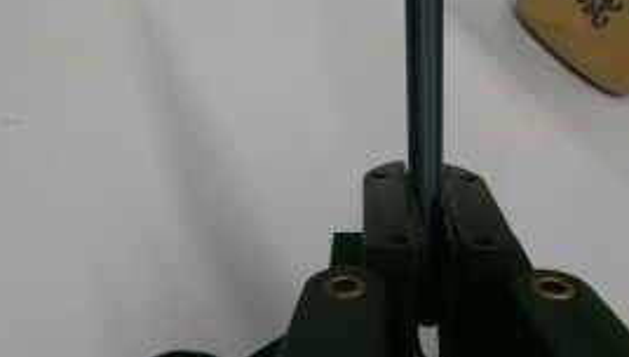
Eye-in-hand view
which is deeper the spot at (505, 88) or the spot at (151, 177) the spot at (505, 88)
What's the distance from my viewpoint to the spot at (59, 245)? 132 millimetres
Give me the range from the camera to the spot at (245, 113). 169 millimetres
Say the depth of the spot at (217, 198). 147 millimetres
